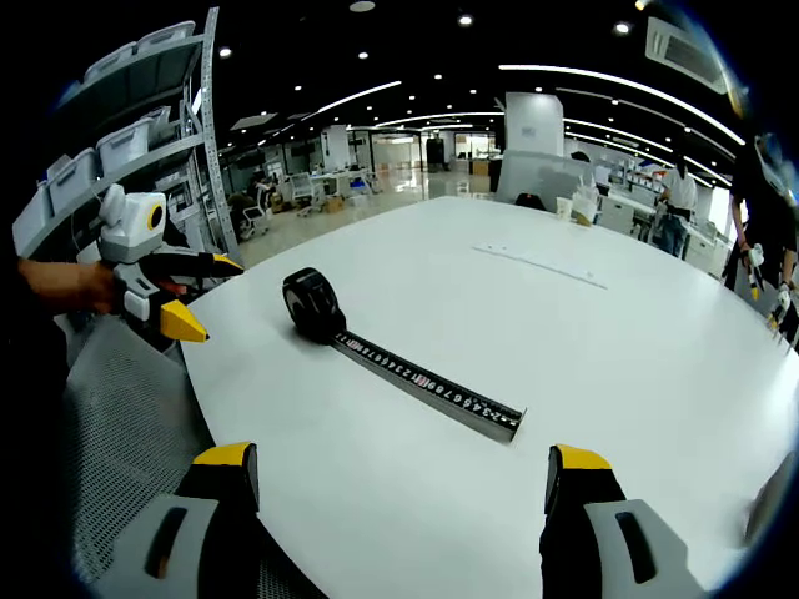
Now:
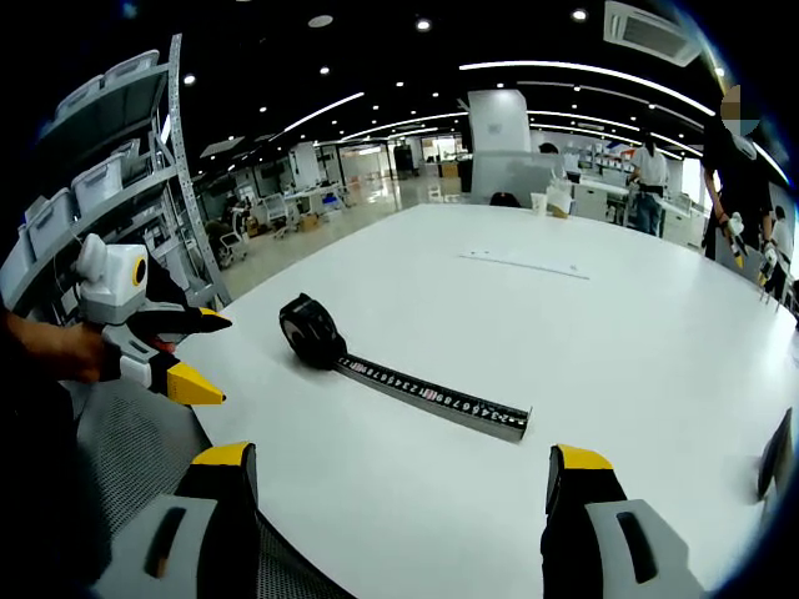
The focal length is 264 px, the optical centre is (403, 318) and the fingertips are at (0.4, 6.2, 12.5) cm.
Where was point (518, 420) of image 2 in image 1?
[510, 420]
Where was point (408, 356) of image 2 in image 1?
[408, 340]
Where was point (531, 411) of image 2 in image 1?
[525, 412]
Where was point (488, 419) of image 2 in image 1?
[479, 415]
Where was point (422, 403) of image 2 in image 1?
[414, 389]
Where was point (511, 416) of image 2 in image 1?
[503, 414]
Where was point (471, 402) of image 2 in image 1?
[463, 394]
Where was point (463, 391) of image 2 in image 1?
[456, 382]
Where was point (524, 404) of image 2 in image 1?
[518, 404]
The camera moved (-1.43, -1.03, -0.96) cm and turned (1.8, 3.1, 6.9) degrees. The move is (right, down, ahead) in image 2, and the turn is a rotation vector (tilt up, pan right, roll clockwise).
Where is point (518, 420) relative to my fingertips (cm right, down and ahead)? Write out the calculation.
Match in image 1: (510, 420)
Lens distortion: too large to triangulate
Estimated depth ≈ 21.3 cm
Right of the camera ≈ 10.5 cm
Down from the camera ≈ 9.4 cm
From the fingertips = (right, down, depth) - fingertips = (10.5, 9.4, 21.3) - (0.4, 6.2, 12.5) = (10.1, 3.2, 8.8) cm
Between the fingers? no
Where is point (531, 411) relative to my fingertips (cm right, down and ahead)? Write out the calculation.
Match in image 1: (525, 412)
Lens distortion: too large to triangulate
Estimated depth ≈ 21.3 cm
Right of the camera ≈ 11.7 cm
Down from the camera ≈ 8.6 cm
From the fingertips = (right, down, depth) - fingertips = (11.7, 8.6, 21.3) - (0.4, 6.2, 12.5) = (11.3, 2.4, 8.8) cm
Between the fingers? no
